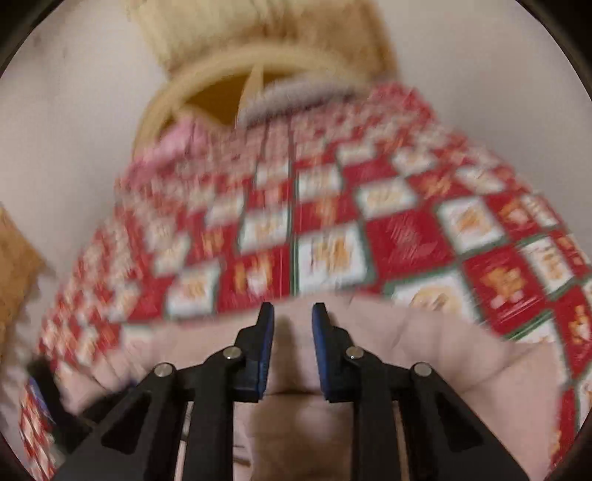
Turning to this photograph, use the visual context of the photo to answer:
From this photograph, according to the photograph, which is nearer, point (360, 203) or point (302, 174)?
point (360, 203)

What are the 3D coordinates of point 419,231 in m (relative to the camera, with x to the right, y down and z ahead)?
(0.162, -0.026, 0.244)

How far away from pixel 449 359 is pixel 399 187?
0.276 metres

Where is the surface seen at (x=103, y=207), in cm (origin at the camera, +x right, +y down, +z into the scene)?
(-167.1, -40.3, 149.7)

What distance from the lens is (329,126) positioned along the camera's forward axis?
0.623 meters

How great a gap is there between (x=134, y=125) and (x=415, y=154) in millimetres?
1783

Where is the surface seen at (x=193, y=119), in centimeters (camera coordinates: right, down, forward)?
(-60.3, -83.9, 116.1)

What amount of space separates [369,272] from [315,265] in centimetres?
6.4

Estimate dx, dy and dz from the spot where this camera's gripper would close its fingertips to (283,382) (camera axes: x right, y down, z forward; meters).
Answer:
(-0.004, 0.048, 0.001)

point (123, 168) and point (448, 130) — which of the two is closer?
point (448, 130)

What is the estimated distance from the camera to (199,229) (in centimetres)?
40.7

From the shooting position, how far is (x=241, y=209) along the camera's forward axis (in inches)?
15.90

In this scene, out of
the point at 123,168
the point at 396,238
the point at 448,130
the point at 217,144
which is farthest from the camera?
the point at 123,168

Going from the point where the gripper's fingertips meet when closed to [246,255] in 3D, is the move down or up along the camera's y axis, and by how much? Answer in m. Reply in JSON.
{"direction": "up", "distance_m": 0.031}

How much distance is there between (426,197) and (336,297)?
0.215 metres

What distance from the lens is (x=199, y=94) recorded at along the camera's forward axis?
3.581 feet

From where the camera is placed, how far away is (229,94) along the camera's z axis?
1.117 meters

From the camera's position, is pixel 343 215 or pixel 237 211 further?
pixel 237 211

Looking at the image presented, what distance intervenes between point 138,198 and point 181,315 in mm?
820

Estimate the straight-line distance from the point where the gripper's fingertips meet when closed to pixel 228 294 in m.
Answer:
0.162

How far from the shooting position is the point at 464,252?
200 mm

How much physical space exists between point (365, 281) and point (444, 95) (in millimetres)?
1782

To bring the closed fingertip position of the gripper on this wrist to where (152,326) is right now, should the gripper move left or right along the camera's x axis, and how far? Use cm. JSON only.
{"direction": "left", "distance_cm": 19.5}

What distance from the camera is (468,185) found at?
26.7 centimetres

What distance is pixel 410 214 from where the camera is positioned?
26.9cm

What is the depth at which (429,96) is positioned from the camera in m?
1.089

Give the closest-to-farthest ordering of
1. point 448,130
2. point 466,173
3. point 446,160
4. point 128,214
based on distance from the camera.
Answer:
point 466,173, point 446,160, point 448,130, point 128,214
